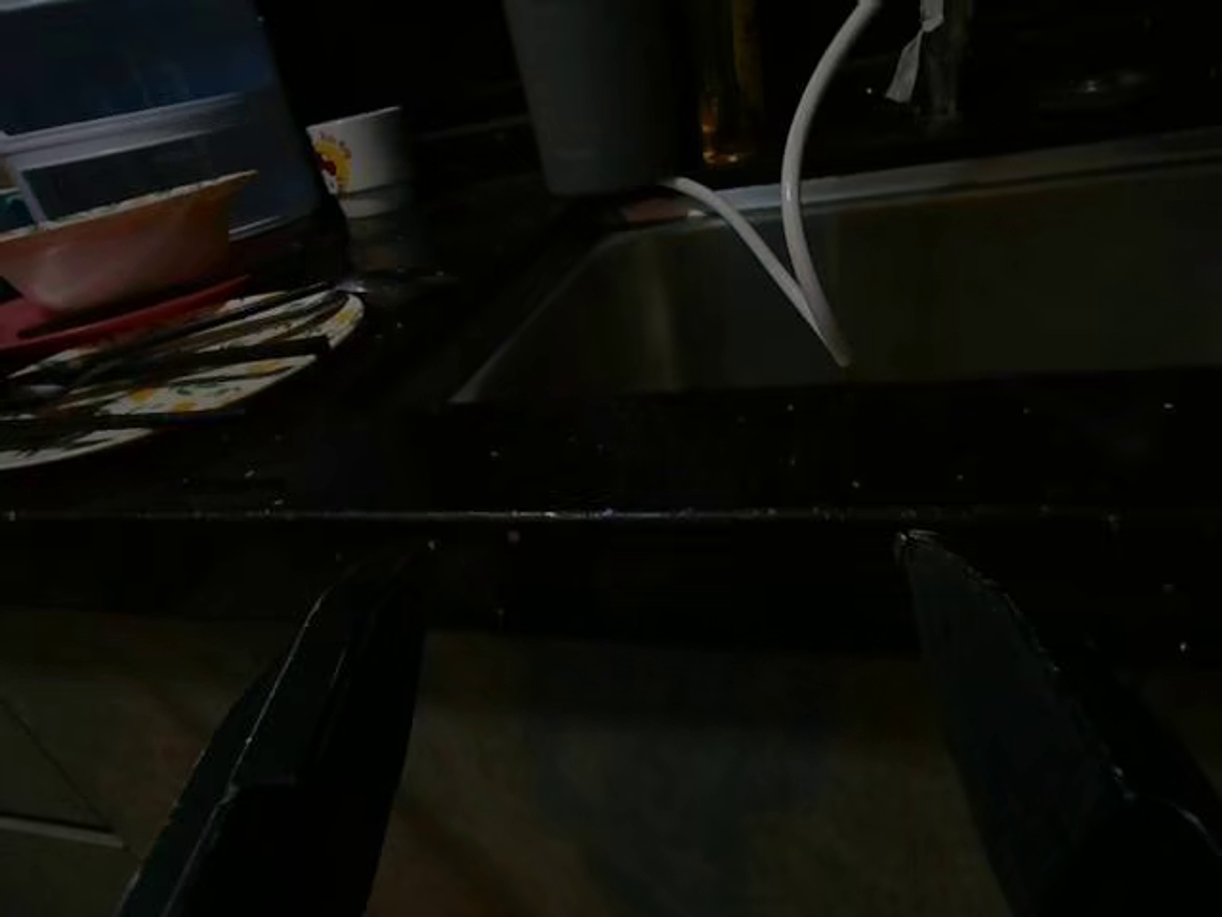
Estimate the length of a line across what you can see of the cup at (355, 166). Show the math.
Real size: about 7.4 cm
Endpoints: (324, 174), (407, 155)
Size in the image = sqrt((407 - 324)^2 + (174 - 155)^2) = 85 px
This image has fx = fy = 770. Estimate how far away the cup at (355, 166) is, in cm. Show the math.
Depth = focal length * real size / size in the image = 770 * 7.4 / 85 = 67.0 cm
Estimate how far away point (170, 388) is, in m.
0.33
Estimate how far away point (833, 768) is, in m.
0.23
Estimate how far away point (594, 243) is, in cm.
58.1
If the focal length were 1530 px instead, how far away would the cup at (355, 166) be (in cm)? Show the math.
Depth = focal length * real size / size in the image = 1530 * 7.4 / 85 = 133.2 cm
